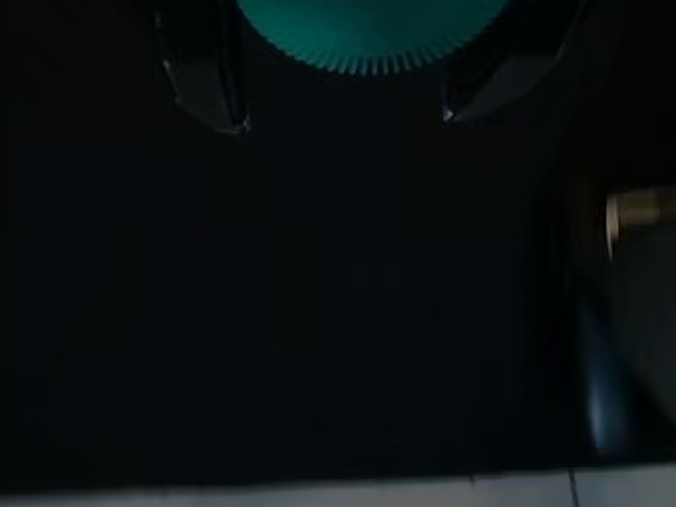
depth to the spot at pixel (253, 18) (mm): 78
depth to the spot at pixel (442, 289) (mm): 539
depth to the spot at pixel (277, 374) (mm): 537
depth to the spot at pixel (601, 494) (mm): 549
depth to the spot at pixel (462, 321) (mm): 540
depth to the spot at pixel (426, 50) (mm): 82
